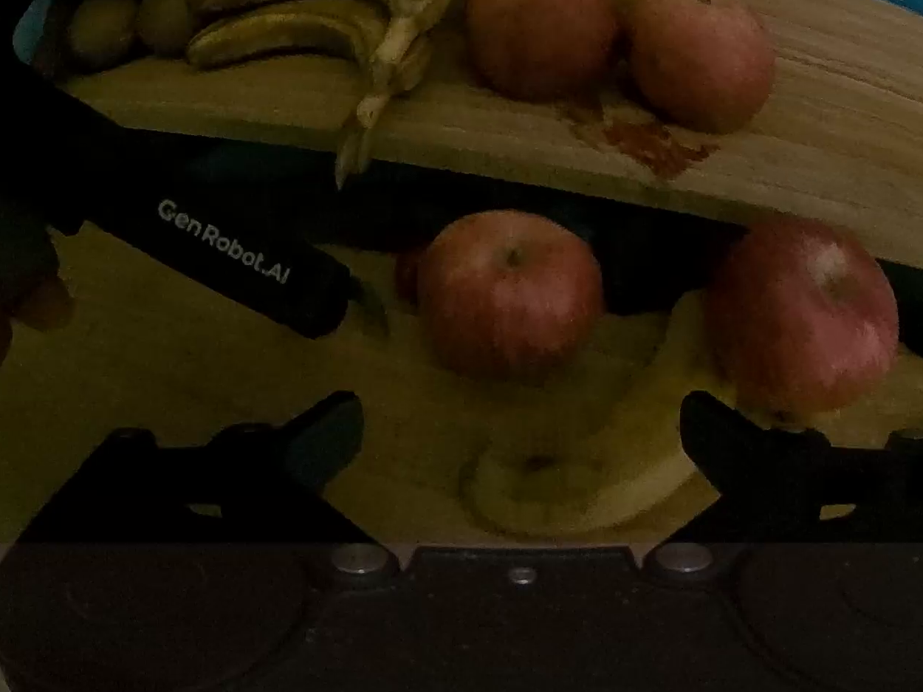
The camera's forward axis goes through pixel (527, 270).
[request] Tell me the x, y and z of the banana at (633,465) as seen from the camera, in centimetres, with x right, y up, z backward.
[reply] (3.4, -6.1, -15.9)
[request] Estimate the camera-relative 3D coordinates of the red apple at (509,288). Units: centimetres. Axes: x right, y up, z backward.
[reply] (-0.4, -0.7, -18.0)
